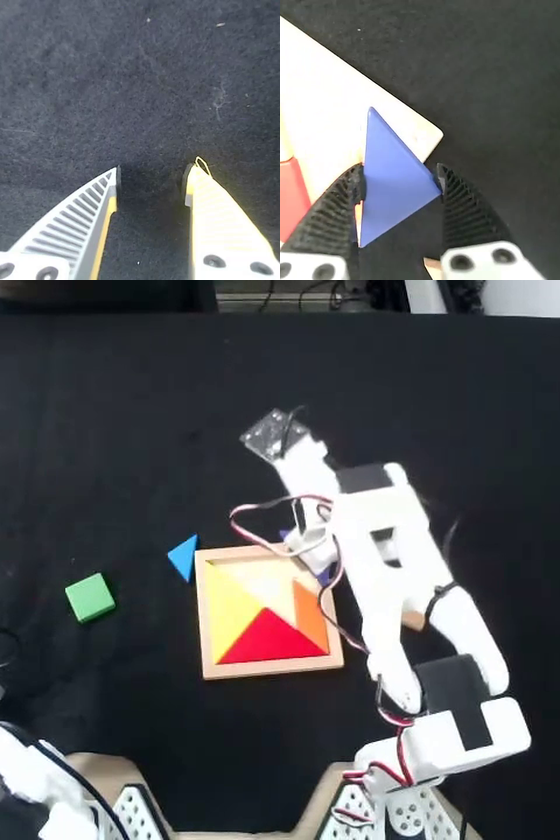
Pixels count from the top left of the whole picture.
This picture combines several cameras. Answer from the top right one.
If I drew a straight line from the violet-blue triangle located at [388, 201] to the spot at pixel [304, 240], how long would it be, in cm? 4.6
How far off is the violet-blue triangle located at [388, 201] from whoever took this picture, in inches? 4.9
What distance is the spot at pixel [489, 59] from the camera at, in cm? 15.2
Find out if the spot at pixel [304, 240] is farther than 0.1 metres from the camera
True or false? False
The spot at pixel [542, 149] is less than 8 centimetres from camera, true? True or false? False
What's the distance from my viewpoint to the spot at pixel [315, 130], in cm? 14.8
